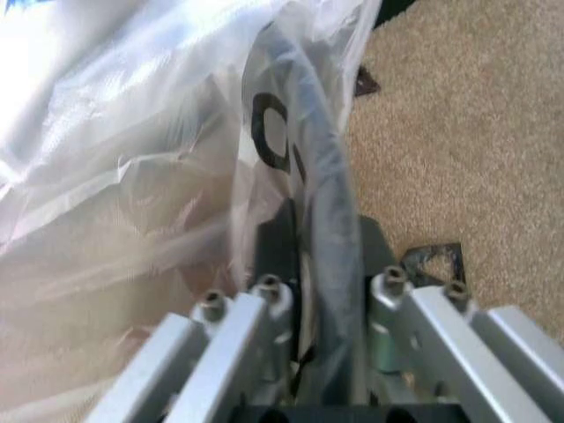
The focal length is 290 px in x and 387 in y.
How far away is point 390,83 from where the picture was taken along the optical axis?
1.200ft

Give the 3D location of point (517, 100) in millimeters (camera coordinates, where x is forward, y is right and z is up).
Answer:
(297, 248, 88)

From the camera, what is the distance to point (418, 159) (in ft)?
1.110

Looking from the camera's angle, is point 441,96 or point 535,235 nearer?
point 535,235

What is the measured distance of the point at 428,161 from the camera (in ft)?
1.091

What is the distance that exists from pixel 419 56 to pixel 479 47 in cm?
6.3

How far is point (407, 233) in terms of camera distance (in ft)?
1.104

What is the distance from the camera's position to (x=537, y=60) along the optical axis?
298mm

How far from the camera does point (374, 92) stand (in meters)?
0.371

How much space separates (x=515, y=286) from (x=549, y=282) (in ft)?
0.086

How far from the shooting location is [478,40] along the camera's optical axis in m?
0.329

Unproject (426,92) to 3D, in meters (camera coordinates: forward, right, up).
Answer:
(0.344, 0.178, 0.108)

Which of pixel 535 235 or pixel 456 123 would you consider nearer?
pixel 535 235

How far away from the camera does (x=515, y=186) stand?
28.0 cm

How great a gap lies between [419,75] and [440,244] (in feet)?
0.514

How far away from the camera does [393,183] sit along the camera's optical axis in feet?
1.138

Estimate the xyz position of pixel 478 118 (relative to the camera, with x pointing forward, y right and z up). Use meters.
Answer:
(0.311, 0.217, 0.077)

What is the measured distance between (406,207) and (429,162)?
46 millimetres

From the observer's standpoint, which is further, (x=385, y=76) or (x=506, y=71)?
(x=385, y=76)

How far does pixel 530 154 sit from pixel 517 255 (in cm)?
7.6

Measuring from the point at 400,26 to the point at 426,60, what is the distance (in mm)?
54
